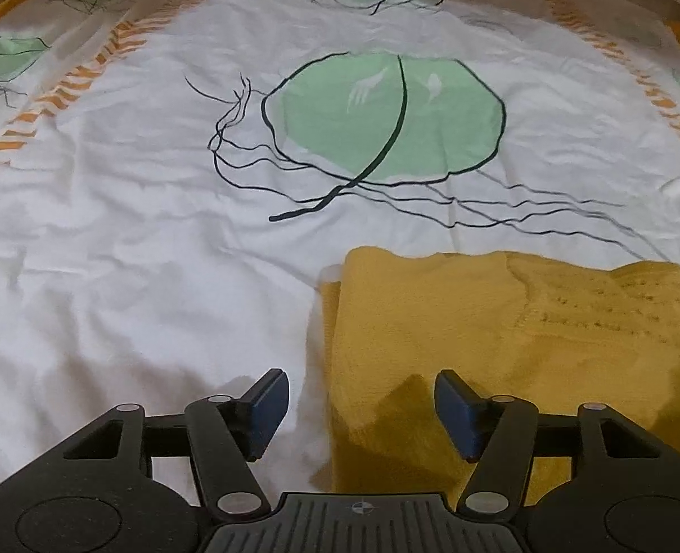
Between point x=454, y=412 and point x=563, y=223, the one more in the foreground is point x=454, y=412.
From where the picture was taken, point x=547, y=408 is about 13.3 centimetres away.
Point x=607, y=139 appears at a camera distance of 33.2 centimetres.
